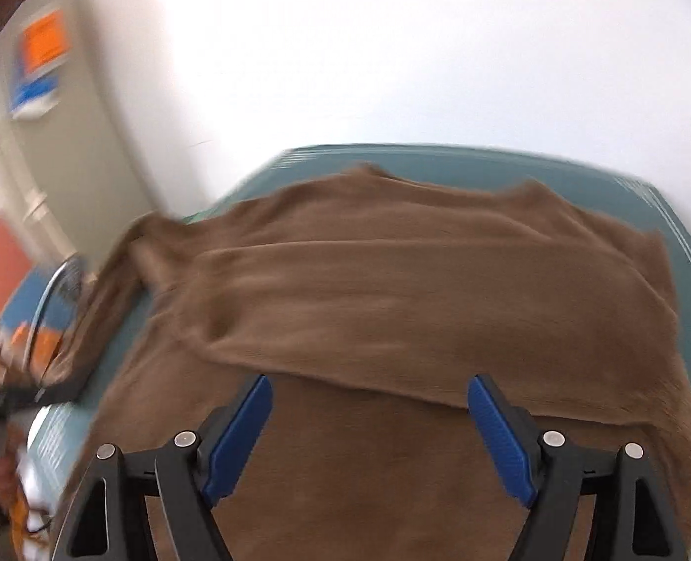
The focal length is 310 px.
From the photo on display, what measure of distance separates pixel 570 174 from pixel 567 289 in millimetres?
350

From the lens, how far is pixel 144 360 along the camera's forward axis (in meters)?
0.269

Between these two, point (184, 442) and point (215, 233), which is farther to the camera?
point (215, 233)

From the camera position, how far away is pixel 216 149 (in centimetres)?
78.6

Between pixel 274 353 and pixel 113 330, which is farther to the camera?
pixel 113 330

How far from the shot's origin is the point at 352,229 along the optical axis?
1.093 ft

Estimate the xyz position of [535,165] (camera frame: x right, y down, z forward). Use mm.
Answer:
(326, -205, 433)

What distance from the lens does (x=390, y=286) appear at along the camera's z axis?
0.827ft

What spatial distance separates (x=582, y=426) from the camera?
0.435 feet

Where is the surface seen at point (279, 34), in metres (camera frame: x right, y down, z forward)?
(-0.147, -0.509, 0.472)

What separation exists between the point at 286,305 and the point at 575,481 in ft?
0.794

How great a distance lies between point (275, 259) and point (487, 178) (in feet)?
1.127

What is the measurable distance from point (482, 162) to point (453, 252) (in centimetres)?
30.2

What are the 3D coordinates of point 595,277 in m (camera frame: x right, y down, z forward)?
(0.204, -0.004, 0.190)

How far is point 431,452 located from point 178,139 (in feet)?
3.445

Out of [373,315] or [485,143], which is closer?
[373,315]

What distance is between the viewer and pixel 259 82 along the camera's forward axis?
1.898 ft

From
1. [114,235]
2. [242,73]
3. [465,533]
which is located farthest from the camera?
[114,235]

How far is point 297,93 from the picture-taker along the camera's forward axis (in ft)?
1.875

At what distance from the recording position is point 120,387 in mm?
247

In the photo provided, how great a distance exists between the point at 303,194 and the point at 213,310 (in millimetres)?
224

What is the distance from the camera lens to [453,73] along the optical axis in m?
0.416

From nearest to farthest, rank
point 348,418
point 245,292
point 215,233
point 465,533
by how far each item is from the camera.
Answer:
point 465,533
point 348,418
point 245,292
point 215,233
